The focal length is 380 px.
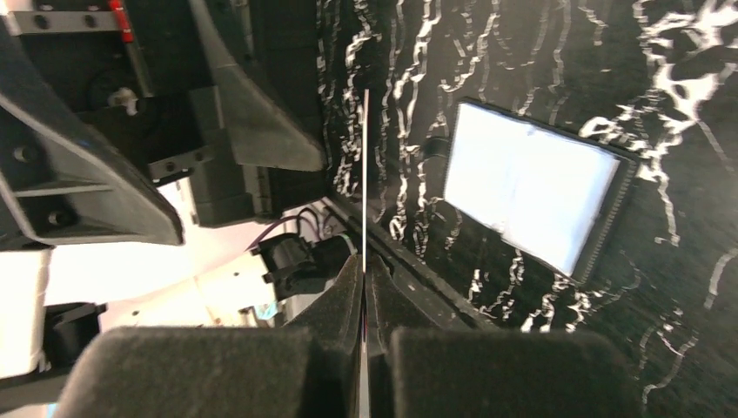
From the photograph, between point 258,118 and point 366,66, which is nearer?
point 258,118

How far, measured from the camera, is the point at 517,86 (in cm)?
28.8

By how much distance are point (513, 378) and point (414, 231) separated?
420mm

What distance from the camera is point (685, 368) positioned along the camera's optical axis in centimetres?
23.5

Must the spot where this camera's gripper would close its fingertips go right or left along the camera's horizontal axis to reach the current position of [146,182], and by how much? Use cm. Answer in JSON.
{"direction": "left", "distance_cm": 8.5}

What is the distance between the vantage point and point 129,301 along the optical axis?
45.0 cm

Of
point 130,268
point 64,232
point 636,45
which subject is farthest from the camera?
point 130,268

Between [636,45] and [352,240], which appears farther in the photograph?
[352,240]

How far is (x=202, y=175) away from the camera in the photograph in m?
0.518

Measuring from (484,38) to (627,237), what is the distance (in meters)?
0.183

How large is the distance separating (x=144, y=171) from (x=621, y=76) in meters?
0.281

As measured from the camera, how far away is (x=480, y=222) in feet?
1.160

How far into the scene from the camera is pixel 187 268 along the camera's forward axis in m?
0.771

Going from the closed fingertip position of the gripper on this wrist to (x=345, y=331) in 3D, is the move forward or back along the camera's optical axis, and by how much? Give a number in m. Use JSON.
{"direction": "back", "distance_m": 0.073}

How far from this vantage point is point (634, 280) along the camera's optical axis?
9.79 inches

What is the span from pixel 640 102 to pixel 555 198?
80 mm

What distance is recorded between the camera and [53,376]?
1.252 feet

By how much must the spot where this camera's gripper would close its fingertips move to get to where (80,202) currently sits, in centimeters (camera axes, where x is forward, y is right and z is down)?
(1.7, -12.7, -2.4)

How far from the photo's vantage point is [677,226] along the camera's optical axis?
221mm

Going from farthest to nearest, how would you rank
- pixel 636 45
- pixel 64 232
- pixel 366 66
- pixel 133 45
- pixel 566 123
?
pixel 366 66
pixel 566 123
pixel 636 45
pixel 133 45
pixel 64 232

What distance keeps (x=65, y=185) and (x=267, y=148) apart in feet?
0.321

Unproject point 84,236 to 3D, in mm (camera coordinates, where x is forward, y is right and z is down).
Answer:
(161, -123, 10)

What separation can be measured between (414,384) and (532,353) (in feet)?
0.035

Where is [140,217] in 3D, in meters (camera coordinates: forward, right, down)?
(0.147, -0.090, 0.002)

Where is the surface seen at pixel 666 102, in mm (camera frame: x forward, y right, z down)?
(211, 168, -62)

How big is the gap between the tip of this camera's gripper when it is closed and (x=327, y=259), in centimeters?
40.9

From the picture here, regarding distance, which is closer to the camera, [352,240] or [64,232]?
[64,232]
